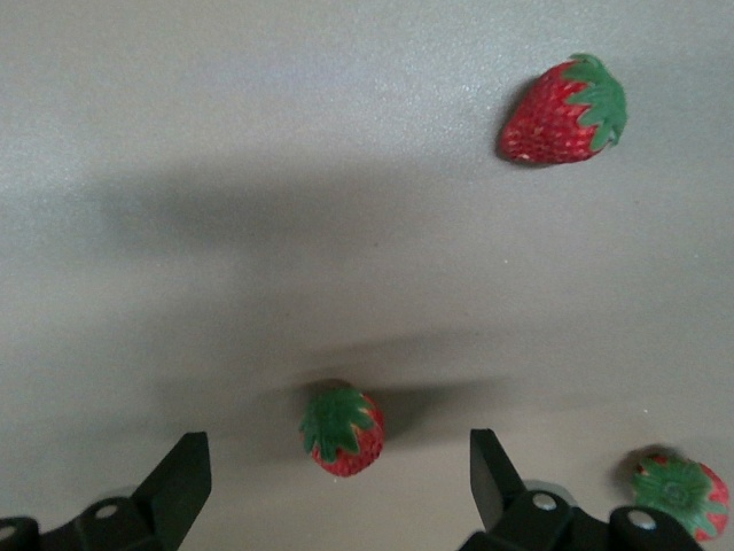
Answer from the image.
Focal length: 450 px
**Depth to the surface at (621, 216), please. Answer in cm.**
16.0 cm

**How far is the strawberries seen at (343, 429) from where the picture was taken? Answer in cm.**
15.8 cm

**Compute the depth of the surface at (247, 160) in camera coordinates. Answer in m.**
0.153 m

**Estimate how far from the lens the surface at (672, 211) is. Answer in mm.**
160 mm

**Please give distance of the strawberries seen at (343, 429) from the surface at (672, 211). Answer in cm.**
14.3 cm

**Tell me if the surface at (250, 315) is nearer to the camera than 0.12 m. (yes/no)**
no

